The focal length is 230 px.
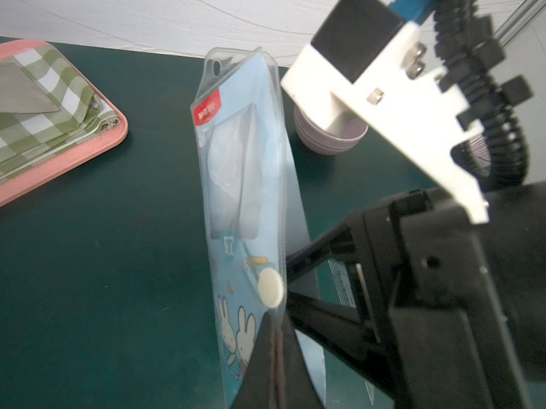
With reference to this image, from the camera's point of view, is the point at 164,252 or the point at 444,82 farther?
the point at 164,252

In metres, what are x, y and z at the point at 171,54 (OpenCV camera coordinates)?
(-0.181, -0.254, 0.407)

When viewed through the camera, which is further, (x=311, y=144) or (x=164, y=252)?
(x=311, y=144)

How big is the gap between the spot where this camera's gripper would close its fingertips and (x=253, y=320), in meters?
0.010

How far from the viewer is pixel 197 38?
1.321ft

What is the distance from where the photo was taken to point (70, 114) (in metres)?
0.287

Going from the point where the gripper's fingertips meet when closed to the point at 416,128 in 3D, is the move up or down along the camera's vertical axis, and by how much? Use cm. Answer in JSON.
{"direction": "up", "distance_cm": 7.2}

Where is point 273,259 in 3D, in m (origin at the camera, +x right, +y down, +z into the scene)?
(0.000, 0.020, 0.088)

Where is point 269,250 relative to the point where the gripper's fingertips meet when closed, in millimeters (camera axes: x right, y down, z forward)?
(-2, -31, -6)

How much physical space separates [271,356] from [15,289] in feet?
0.886

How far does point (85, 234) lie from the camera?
0.242 metres

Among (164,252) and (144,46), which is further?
(144,46)

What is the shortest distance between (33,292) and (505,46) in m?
0.927

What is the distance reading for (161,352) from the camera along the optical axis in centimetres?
21.3

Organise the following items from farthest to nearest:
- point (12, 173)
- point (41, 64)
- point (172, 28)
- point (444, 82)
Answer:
point (172, 28) > point (41, 64) > point (12, 173) > point (444, 82)

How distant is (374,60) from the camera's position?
0.262 ft

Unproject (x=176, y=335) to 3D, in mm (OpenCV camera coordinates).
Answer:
(-91, 116, 222)

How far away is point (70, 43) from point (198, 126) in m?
0.424

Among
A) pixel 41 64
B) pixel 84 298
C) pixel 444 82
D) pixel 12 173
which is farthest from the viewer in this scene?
pixel 41 64

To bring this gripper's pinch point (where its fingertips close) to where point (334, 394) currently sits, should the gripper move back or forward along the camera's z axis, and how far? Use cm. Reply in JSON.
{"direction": "forward", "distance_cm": 13.4}

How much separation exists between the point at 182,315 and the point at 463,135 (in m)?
0.250

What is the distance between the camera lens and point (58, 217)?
243 mm

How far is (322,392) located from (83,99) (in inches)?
14.72

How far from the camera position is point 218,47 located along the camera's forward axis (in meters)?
0.421

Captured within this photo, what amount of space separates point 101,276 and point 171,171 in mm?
132

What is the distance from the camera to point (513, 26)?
1.643ft

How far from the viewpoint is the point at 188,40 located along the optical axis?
1.320ft
